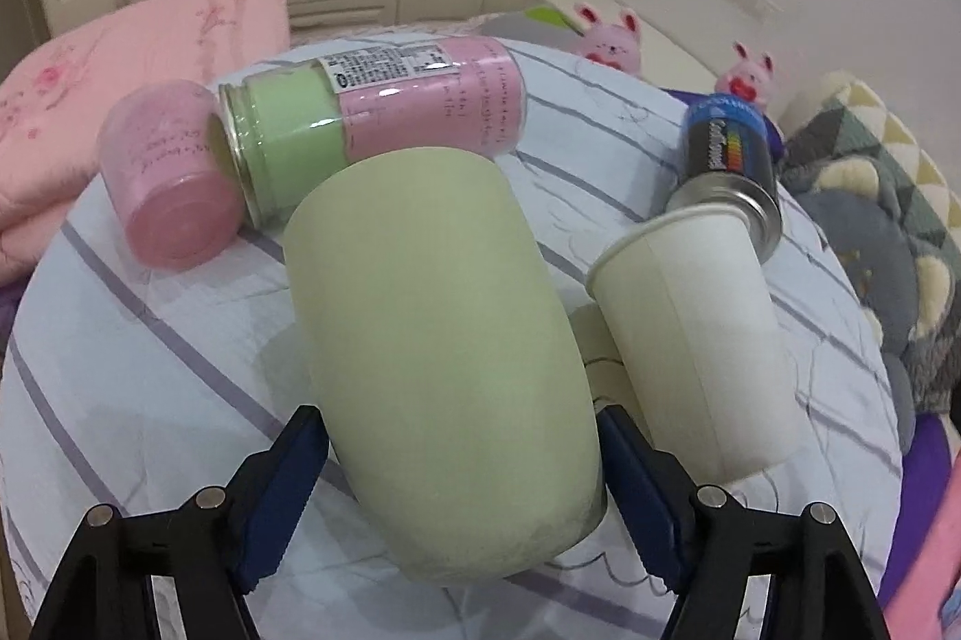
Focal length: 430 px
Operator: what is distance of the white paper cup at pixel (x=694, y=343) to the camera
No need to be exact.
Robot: about 12cm
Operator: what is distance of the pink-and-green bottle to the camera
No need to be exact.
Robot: about 15cm
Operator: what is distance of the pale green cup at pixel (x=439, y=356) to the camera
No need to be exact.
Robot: about 9cm
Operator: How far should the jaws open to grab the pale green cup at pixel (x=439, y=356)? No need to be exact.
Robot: about 7cm
